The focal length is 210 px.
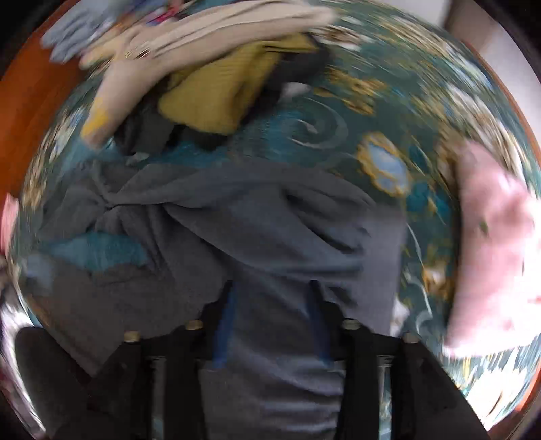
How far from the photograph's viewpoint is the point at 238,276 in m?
0.20

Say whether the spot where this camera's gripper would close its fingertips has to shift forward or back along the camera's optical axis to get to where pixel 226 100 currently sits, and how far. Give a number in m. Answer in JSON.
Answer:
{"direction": "forward", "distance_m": 0.066}

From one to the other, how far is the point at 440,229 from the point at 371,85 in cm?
28.7

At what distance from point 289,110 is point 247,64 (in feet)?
0.37

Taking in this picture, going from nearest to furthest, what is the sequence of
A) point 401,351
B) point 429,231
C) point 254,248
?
point 401,351, point 254,248, point 429,231

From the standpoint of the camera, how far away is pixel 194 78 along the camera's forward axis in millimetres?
189

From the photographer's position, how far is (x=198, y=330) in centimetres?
6.9

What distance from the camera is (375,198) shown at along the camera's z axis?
240mm

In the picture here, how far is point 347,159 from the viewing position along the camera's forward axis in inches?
10.05

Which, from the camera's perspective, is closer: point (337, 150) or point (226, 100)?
point (226, 100)

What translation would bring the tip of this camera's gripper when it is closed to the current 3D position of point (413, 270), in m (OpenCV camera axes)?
(0.182, 0.012, 0.085)

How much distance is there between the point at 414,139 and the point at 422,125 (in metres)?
0.05

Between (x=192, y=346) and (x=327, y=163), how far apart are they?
257 mm

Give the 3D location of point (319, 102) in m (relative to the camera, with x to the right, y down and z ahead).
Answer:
(0.080, -0.210, 0.281)

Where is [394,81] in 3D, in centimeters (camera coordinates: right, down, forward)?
(26.1, -31.7, 28.6)

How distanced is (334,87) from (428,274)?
0.33 m

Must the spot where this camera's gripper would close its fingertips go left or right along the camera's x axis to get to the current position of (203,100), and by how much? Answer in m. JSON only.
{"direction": "left", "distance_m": 0.079}

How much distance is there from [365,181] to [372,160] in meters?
0.04

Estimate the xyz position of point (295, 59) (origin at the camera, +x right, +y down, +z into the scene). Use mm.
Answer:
(35, -233, 206)

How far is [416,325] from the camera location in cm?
19.6

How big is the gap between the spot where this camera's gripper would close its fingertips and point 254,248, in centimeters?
6.2

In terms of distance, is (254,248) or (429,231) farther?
(429,231)

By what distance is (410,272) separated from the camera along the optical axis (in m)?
0.21

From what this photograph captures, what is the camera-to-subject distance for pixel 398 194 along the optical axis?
0.782 feet

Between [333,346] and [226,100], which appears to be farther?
[226,100]

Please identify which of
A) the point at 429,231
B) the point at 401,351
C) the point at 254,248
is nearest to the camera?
the point at 401,351

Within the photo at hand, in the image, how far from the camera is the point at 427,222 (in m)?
0.23
